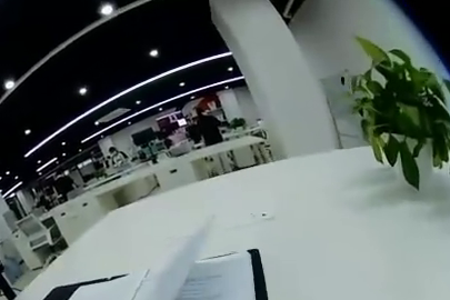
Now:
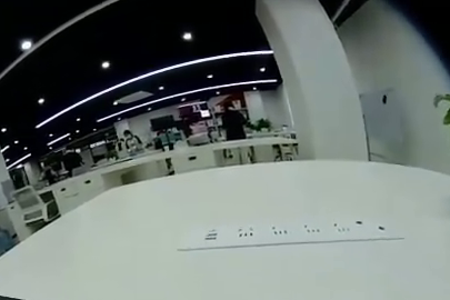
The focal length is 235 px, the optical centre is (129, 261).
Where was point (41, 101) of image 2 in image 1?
[28, 132]
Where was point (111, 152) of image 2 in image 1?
[100, 171]
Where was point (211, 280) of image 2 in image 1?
[168, 255]
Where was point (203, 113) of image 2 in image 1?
[180, 122]
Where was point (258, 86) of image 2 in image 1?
[229, 84]
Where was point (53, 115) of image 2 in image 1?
[40, 142]
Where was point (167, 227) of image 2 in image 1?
[150, 235]
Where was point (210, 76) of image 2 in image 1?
[182, 83]
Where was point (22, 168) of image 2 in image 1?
[15, 196]
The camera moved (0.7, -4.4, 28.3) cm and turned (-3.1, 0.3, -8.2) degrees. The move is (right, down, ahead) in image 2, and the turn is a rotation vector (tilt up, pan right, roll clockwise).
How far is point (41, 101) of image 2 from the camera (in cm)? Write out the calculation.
In image 1: (28, 132)
Lens distortion: too large to triangulate
Depth by eye ≈ 370.8 cm
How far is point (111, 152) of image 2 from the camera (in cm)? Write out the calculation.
In image 1: (100, 171)
Lens distortion: too large to triangulate
Depth by eye ≈ 520.8 cm
